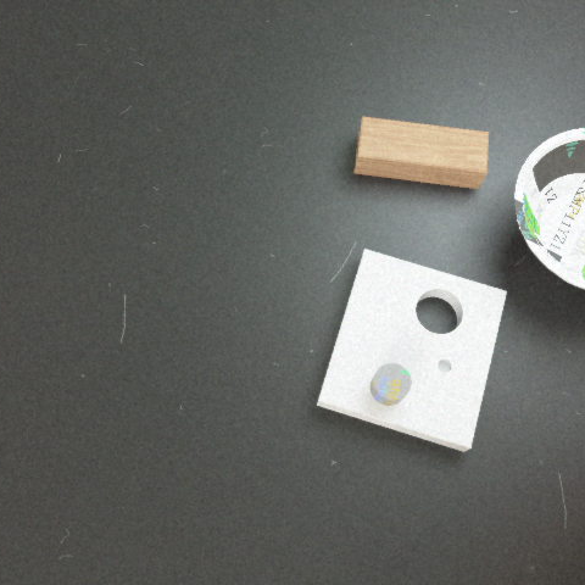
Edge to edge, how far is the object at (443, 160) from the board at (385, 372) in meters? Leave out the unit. 0.045
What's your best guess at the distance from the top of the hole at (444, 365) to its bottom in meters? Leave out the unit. 0.003
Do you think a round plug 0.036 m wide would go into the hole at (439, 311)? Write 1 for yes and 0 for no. 0
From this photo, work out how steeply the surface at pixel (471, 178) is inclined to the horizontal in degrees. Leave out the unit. 90
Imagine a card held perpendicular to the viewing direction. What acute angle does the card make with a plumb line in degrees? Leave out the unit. 71
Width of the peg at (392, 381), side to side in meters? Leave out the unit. 0.016
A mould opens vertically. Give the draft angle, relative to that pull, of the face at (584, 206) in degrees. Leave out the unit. 90
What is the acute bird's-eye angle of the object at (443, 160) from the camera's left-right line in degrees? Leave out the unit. 7
